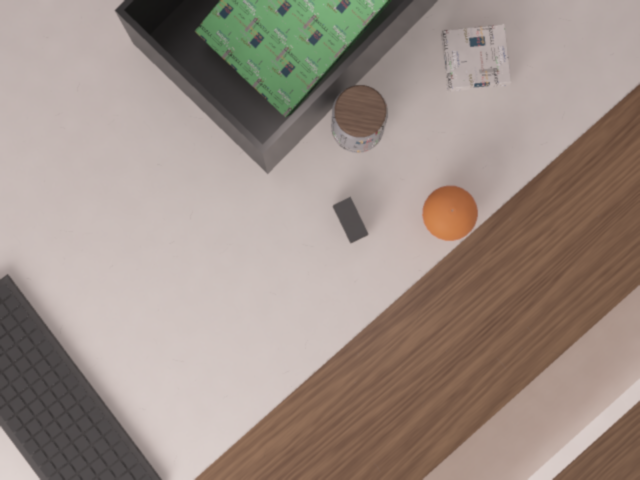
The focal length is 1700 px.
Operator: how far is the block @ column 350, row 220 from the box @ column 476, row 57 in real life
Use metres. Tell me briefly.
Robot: About 0.28 m.
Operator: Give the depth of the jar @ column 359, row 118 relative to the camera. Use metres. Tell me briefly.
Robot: 2.19 m, roughly.
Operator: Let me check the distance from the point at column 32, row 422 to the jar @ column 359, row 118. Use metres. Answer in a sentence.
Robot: I get 0.60 m.
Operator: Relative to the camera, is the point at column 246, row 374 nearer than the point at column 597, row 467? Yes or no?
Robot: Yes
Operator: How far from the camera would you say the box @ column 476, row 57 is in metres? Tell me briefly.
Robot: 2.32 m.
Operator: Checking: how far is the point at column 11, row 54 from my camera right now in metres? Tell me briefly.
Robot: 2.35 m.
